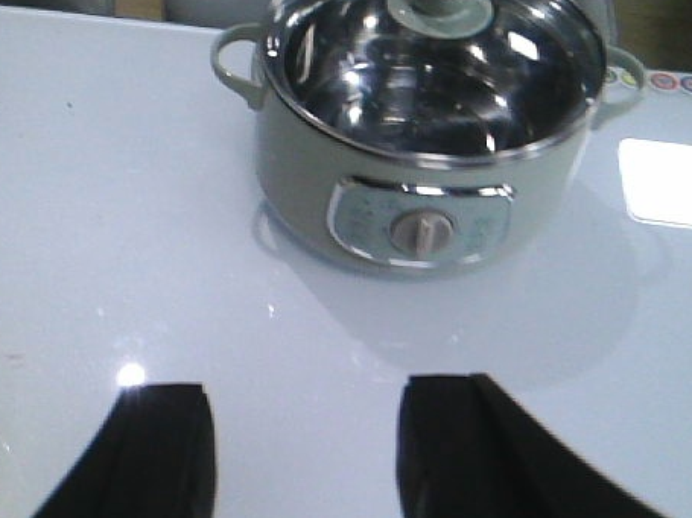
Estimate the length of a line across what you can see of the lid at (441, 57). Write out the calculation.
Real span ≈ 22.8 cm
Edges: (267, 24), (600, 88)
Span in the image = √((600 − 267)² + (88 − 24)²) = 339 px
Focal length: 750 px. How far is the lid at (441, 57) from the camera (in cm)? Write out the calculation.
Distance from the camera = focal length × real span ÷ span in the image = 750 × 22.8 ÷ 339 = 50.4 cm
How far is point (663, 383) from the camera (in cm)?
51.8
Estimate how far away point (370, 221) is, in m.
0.486
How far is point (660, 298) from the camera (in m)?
0.563
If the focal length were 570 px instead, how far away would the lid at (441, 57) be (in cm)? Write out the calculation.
Distance from the camera = focal length × real span ÷ span in the image = 570 × 22.8 ÷ 339 = 38.3 cm
